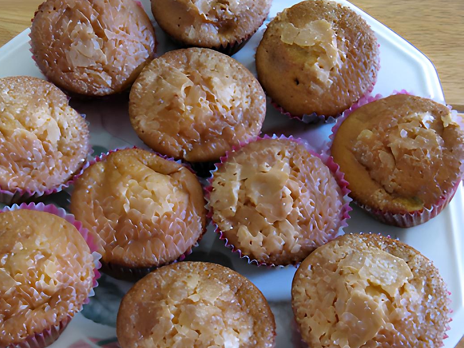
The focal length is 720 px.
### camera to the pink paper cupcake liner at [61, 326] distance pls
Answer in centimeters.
32.0cm.

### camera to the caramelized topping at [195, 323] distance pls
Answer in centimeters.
30.3cm.

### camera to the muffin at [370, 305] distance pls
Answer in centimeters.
30.1cm.

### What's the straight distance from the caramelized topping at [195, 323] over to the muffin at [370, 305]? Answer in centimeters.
7.4cm.

